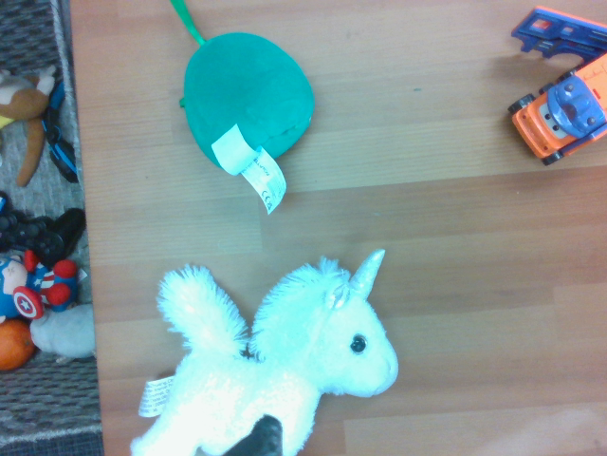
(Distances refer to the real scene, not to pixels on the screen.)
the spot at (240, 381) to the spot at (509, 375) straight line = 22.5 cm
the spot at (58, 272) depth (from camera) = 93.5 cm
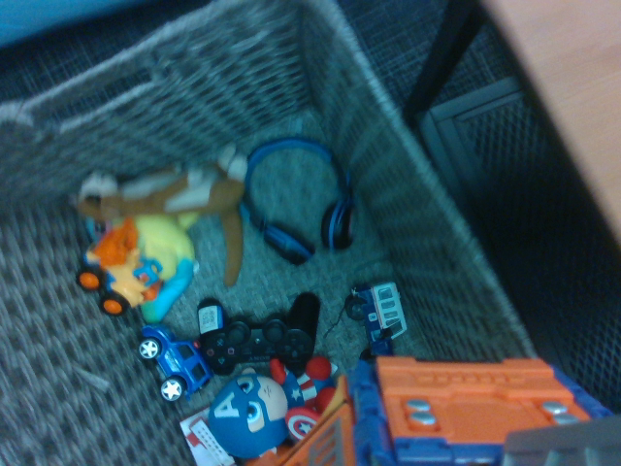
the spot at (277, 195) to the spot at (249, 278) straight line = 7.6 cm
the spot at (66, 382) depth (from camera) = 38.3 cm
